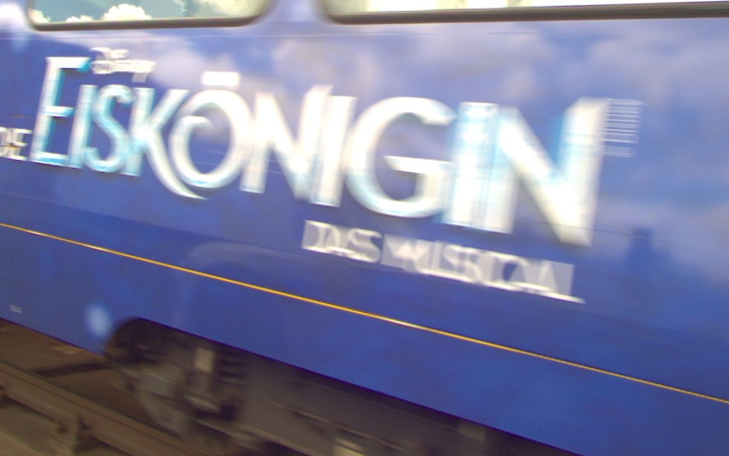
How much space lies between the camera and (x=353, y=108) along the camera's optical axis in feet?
6.90

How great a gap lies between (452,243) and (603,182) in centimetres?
45

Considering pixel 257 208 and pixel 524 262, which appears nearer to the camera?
pixel 524 262

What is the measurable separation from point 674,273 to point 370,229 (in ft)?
2.85

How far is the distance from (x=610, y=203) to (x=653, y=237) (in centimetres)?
14

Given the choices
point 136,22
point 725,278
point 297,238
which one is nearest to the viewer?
point 725,278

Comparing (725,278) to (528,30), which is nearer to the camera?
(725,278)

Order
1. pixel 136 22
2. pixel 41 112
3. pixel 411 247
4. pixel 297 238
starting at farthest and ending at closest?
pixel 41 112 → pixel 136 22 → pixel 297 238 → pixel 411 247

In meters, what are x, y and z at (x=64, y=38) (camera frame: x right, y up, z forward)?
(-1.36, 0.83, 2.82)

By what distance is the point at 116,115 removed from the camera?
262 cm

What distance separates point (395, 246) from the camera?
198 cm

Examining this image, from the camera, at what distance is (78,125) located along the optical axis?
272 centimetres

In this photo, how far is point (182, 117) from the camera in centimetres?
246

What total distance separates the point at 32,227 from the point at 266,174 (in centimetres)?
129

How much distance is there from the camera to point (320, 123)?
2.15 m

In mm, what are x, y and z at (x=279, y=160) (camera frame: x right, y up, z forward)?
(-296, 225, 2198)

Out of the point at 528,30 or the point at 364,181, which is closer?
the point at 528,30

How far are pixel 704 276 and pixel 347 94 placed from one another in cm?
115

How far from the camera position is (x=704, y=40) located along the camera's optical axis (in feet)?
5.40

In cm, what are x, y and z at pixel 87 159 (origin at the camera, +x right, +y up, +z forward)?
(-118, 28, 266)

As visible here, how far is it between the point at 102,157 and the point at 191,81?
531 mm

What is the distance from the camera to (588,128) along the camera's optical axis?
68.0 inches

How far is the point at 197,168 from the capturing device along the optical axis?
2.39 meters
